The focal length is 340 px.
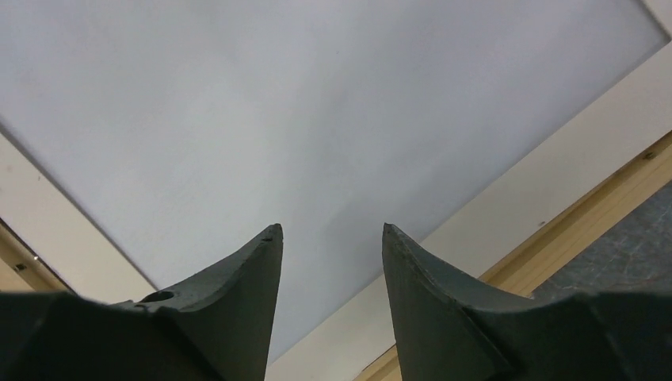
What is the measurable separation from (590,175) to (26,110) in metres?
0.331

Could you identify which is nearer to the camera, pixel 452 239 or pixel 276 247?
pixel 276 247

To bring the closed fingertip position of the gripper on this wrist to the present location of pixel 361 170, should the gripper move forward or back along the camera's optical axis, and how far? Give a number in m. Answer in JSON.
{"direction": "forward", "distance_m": 0.049}

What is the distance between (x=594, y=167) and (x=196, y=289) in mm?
217

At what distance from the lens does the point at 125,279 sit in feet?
0.692

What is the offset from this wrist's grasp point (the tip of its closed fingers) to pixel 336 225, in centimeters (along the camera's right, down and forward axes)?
(0.2, 0.3, 5.4)

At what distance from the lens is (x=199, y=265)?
0.209 metres

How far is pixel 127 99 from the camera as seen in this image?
0.648 feet

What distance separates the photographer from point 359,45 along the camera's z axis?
0.190 metres

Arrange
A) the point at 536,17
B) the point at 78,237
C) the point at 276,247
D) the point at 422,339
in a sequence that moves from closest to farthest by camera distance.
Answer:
the point at 422,339 < the point at 276,247 < the point at 536,17 < the point at 78,237

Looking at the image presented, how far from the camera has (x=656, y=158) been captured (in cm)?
17.9

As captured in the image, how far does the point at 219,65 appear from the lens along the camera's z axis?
194 mm

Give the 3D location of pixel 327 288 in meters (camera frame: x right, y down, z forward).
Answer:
(-0.004, 0.059, 0.208)

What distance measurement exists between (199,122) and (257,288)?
131mm

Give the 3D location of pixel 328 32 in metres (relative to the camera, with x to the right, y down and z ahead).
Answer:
(-0.003, -0.088, 0.190)

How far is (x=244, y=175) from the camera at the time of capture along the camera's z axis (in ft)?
0.660

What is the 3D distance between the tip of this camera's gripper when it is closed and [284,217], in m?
0.061

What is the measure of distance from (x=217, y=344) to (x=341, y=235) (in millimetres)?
138

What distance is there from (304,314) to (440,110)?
0.478 feet

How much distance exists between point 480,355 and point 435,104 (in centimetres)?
16.1

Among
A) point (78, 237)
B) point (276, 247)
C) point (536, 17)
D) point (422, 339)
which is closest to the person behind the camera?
point (422, 339)

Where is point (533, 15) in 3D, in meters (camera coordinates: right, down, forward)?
(0.109, -0.096, 0.185)

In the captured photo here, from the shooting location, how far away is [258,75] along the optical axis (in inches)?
7.63

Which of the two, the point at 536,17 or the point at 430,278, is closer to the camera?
the point at 430,278

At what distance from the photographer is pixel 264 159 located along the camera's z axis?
0.200 m

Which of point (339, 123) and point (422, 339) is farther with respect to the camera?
point (339, 123)

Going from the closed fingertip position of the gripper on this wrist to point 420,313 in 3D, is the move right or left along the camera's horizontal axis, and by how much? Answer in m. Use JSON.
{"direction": "right", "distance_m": 0.022}
